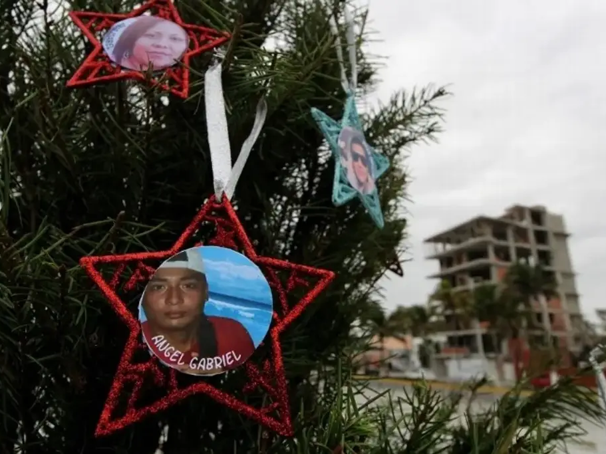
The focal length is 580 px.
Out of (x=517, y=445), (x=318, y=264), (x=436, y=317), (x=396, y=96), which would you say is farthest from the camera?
(x=436, y=317)

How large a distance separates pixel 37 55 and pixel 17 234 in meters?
0.14

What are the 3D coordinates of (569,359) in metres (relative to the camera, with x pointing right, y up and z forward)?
(0.23, -0.12, 0.51)

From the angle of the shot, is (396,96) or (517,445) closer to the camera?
(517,445)

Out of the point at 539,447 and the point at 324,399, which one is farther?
the point at 324,399

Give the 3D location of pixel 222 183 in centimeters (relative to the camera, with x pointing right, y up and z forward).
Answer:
(-5, 3, 38)

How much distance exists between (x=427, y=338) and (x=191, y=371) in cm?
1903

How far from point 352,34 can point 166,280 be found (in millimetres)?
305

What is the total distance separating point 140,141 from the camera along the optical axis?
413mm

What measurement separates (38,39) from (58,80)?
0.15ft

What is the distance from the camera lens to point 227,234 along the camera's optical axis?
37 centimetres

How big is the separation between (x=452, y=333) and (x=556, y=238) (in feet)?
20.0

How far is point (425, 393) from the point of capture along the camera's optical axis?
0.38 meters

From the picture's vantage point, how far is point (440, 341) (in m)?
24.0

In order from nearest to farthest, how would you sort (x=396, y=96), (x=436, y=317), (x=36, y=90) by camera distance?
(x=36, y=90) < (x=396, y=96) < (x=436, y=317)

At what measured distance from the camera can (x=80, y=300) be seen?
0.35 m

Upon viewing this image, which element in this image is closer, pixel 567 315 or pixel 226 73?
pixel 226 73

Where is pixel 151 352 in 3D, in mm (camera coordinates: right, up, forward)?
(-86, -72, 328)

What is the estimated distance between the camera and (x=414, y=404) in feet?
1.28

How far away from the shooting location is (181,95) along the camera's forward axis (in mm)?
389

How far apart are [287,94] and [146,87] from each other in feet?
0.35

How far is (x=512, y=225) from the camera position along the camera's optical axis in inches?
907

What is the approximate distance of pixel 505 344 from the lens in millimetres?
20178
